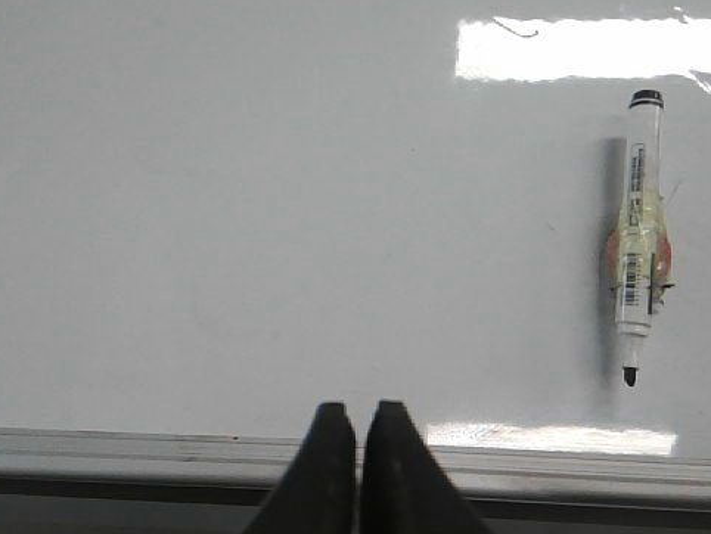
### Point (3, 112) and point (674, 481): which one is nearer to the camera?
Point (674, 481)

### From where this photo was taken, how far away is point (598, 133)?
14.3 inches

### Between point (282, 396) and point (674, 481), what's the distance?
6.8 inches

